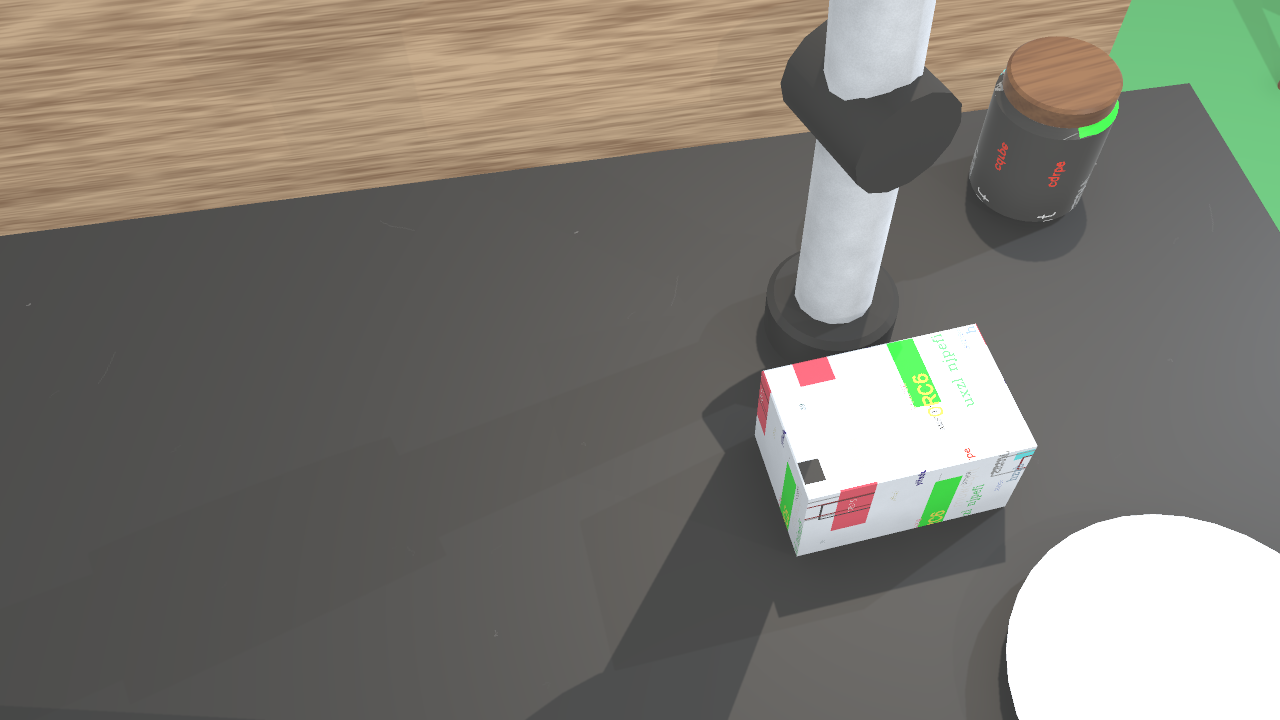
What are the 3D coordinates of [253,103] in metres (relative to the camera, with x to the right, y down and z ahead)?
(-0.295, -0.196, 0.861)

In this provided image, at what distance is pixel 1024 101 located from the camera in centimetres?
67.9

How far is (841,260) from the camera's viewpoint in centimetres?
61.9

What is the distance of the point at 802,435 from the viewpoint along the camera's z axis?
58.6cm

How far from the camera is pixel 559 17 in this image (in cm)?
83.6

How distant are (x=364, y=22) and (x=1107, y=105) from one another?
506 mm

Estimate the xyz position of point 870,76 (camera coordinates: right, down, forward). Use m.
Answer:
(0.104, -0.128, 0.508)

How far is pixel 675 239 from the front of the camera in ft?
2.470

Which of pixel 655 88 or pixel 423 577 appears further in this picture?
pixel 655 88

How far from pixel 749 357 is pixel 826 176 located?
0.511 ft

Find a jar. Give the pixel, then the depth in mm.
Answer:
(1045, 128), 683 mm

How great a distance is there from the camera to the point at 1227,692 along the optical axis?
1.878 feet

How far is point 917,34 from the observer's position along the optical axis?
49.2 cm

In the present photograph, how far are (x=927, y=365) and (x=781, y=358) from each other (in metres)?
0.113

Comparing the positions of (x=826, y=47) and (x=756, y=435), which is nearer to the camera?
(x=826, y=47)

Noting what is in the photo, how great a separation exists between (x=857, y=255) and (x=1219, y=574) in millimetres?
256

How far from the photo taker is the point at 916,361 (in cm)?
60.9

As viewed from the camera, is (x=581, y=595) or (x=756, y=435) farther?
(x=756, y=435)
